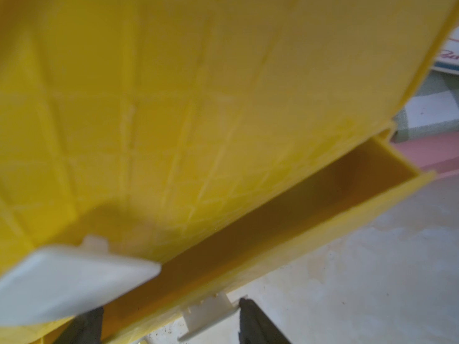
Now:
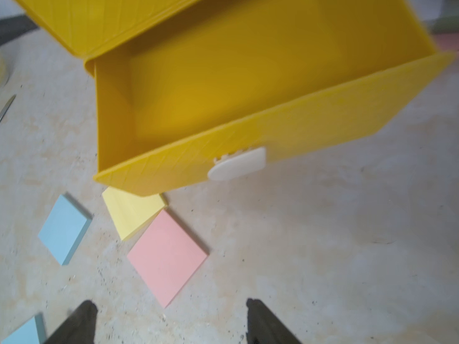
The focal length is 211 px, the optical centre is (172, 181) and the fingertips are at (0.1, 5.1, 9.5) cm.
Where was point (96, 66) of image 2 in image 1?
[44, 338]
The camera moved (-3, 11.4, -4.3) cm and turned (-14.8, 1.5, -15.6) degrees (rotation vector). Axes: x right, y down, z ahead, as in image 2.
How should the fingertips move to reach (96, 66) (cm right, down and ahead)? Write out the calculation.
In image 1: (44, 338)
Lens distortion: small, but non-square pixels can throw off triangulation
Depth by eye ≈ 17.5 cm
Right of the camera ≈ -6.3 cm
Down from the camera ≈ -8.9 cm
Offset = (right, down, depth) - fingertips = (-6.3, -8.9, 17.5) - (0.1, 5.1, 9.5) = (-6.4, -14.0, 8.0) cm
If I closed now, would that point be between the fingertips? no
